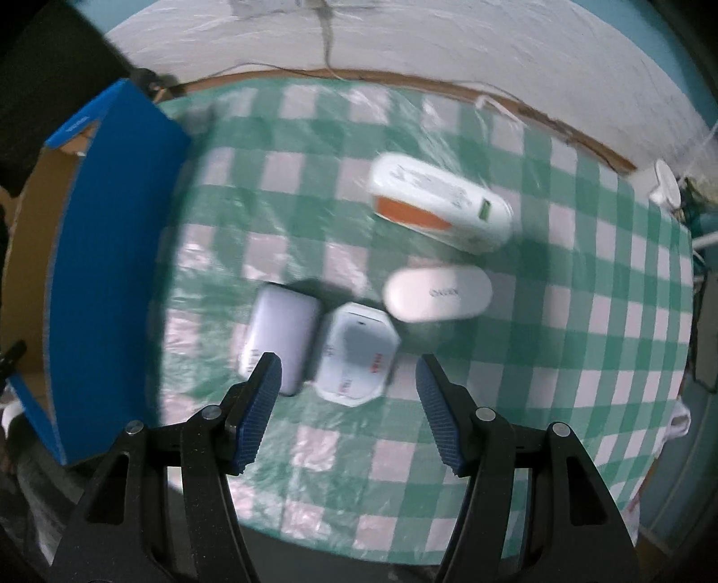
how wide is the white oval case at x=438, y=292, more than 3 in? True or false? false
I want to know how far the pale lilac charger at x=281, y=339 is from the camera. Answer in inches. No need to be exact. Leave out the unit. 6
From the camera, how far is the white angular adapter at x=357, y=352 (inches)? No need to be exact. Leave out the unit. 7
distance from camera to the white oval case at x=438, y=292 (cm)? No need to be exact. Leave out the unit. 17
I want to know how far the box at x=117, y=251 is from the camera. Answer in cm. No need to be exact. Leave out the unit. 16
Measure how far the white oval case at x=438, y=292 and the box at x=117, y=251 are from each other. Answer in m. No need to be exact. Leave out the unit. 0.25
